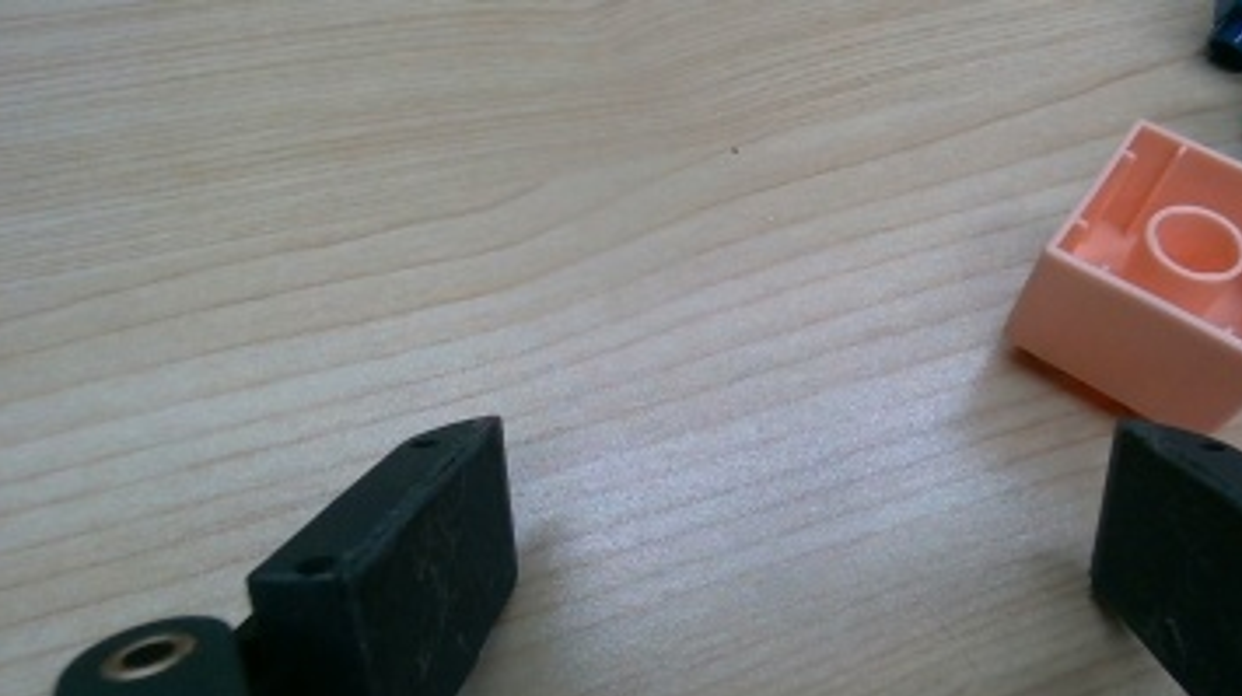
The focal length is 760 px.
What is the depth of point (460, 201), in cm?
13.4
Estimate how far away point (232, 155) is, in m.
0.140
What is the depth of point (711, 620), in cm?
10.0
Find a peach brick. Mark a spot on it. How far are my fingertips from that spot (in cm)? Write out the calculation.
Where the fingertips would meet: pixel (796, 471), depth ≈ 11.4 cm
Peach brick: pixel (1194, 285), depth ≈ 9.8 cm
Ahead = object depth - fingertip depth = 9.8 - 11.4 = -1.6 cm
Right of the fingertips ≈ 5.0 cm
Down from the fingertips ≈ -2.5 cm
Distance = √(ahead² + right² + down²) = √((-1.6)² + 5.0² + (-2.5)²) = 5.8 cm
